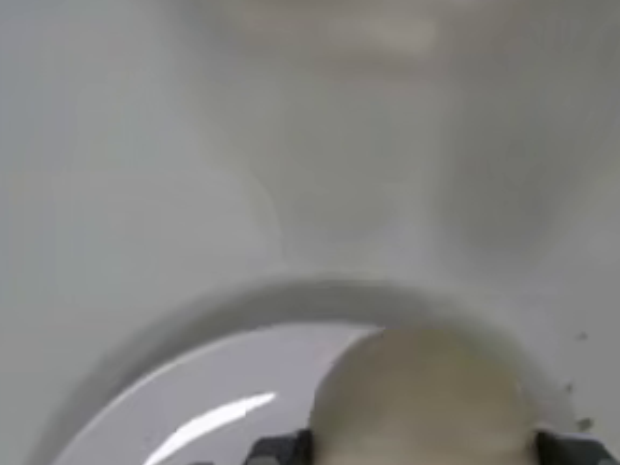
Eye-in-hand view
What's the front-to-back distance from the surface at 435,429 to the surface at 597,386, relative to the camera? 18.8 centimeters
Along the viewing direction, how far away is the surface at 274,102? 41.1 centimeters
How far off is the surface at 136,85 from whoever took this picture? 41.2 centimeters
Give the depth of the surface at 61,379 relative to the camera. 39.0 centimeters
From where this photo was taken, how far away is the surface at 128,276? 39.7 centimeters
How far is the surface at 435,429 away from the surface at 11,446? 27.2 centimeters
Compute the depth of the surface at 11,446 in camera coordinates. 38.5 centimeters
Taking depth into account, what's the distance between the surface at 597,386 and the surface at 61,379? 30.0 centimeters
